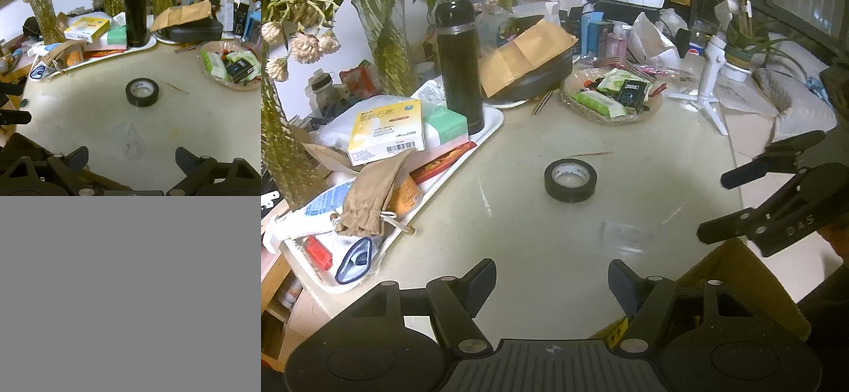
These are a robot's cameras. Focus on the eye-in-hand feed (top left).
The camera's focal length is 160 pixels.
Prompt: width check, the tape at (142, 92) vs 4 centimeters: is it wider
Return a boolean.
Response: True

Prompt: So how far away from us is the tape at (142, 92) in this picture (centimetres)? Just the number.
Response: 34.9

